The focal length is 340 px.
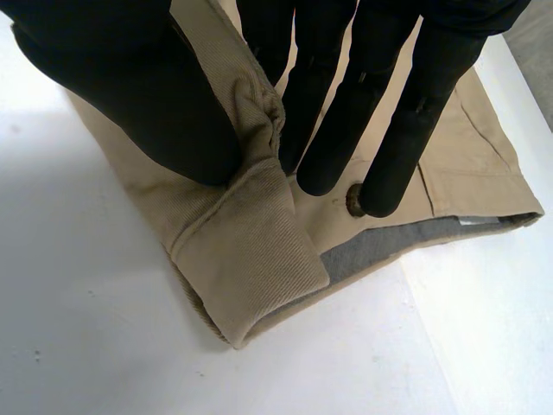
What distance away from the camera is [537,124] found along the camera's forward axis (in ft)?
1.74

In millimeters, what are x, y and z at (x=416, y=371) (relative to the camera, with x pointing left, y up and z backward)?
(-81, -94, -190)

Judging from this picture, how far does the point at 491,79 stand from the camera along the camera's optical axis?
18.60 inches

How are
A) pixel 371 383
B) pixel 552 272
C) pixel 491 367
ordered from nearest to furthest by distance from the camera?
pixel 371 383 < pixel 491 367 < pixel 552 272

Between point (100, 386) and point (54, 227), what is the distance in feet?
0.18

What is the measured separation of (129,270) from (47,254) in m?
0.03

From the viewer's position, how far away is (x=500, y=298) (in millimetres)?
268

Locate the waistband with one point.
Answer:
(251,259)

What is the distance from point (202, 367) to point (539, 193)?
1.545 ft

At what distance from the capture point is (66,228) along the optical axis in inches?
4.69

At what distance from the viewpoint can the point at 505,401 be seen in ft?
0.75

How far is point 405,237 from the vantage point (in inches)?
8.95

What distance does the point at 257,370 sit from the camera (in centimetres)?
13.9

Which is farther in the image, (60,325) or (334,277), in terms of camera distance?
(334,277)

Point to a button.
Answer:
(353, 198)

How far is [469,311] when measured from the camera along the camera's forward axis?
23.8 cm

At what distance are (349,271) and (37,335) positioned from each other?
14.3 centimetres

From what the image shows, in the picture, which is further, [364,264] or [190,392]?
[364,264]

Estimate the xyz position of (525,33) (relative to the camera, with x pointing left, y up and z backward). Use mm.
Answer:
(-434, 295, -580)
